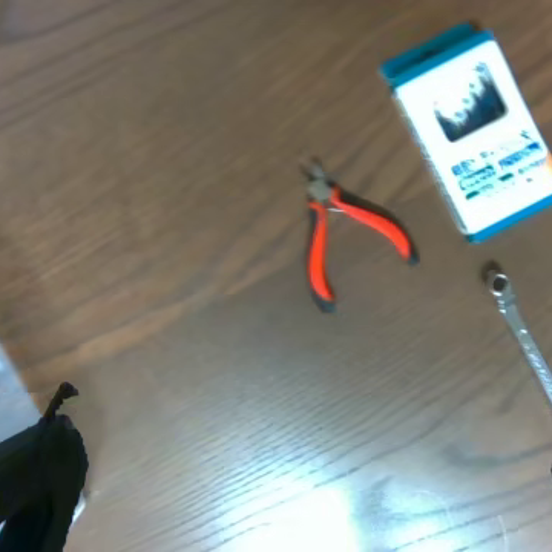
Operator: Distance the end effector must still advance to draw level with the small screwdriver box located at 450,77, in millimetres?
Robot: 304
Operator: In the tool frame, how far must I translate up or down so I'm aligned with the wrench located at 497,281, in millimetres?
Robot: 87 down
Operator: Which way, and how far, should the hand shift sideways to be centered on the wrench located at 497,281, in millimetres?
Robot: 132 right
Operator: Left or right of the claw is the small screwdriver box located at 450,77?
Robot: right
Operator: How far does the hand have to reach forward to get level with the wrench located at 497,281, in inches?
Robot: 10.3
